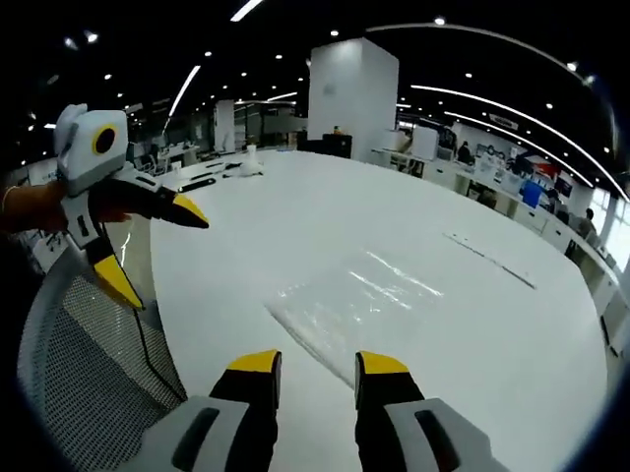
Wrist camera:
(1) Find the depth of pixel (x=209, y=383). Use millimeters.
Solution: approx. 163 mm
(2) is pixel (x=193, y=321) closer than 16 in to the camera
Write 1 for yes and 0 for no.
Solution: 1
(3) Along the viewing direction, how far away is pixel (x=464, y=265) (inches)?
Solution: approx. 13.9 in
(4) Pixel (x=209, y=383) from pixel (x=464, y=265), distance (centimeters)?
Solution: approx. 47.2 cm
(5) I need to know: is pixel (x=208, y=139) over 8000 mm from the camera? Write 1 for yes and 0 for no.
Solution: 0
